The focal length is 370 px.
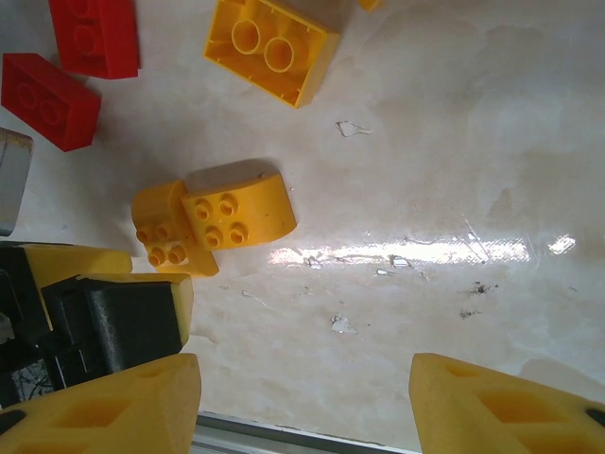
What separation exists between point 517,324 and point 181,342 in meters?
0.169

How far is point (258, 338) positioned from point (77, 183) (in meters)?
0.163

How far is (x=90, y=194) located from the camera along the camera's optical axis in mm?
254

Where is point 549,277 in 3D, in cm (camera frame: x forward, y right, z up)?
(17.0, 11.4, -2.1)

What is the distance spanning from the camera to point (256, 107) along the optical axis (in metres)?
0.185

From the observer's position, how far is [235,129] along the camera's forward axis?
0.194 m

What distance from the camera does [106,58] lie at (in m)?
0.175

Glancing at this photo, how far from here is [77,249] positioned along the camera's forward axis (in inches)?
9.02

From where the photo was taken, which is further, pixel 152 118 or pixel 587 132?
pixel 152 118

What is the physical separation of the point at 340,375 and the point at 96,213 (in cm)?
20.0

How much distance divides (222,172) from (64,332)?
108 mm

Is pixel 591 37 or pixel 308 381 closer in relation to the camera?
pixel 591 37

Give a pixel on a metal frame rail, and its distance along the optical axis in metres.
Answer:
(285, 440), 0.296 metres

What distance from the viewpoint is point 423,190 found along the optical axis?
0.173 m

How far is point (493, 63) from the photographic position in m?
0.143

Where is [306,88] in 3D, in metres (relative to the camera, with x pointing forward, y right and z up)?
(0.152, 0.002, 0.058)

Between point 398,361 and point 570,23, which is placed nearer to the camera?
point 570,23

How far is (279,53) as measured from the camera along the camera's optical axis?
151mm
